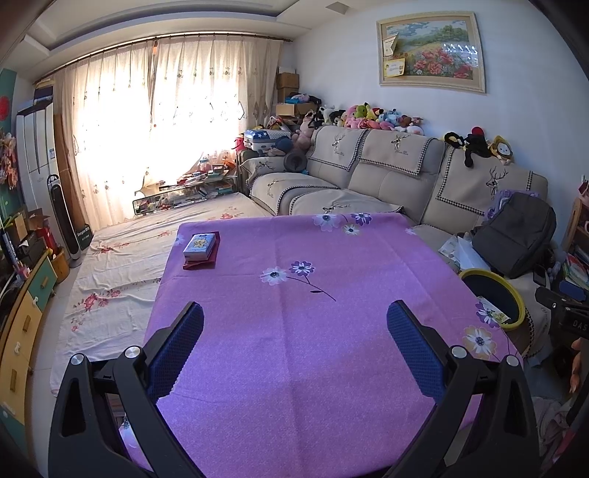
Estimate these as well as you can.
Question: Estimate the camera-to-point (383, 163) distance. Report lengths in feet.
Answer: 5.1 ft

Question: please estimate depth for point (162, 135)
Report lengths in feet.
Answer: 7.0 ft

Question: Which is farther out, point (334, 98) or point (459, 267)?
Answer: point (334, 98)

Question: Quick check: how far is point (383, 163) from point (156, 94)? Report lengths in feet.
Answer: 8.3 ft

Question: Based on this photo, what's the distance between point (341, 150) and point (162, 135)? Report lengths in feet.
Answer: 6.7 ft

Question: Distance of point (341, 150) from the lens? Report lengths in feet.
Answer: 6.2 ft

